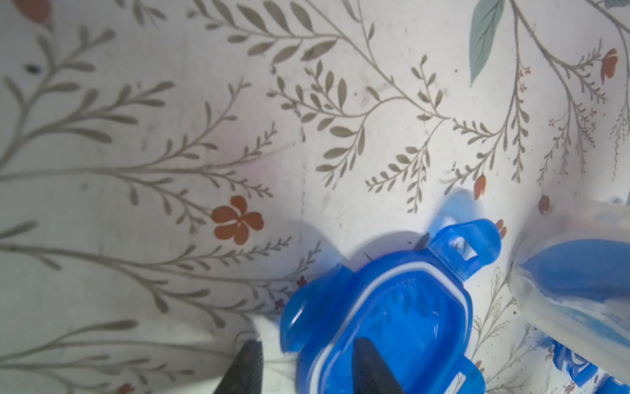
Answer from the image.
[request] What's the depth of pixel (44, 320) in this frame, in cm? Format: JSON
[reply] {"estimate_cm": 6.7}
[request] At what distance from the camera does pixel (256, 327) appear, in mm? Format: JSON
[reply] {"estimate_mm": 87}
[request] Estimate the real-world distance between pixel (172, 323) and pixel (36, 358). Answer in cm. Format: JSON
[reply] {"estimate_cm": 3.0}
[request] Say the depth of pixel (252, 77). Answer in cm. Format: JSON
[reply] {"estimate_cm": 7.3}
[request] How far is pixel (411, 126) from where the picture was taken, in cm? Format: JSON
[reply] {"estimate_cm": 9.5}
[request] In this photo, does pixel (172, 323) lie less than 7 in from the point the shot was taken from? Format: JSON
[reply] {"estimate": true}
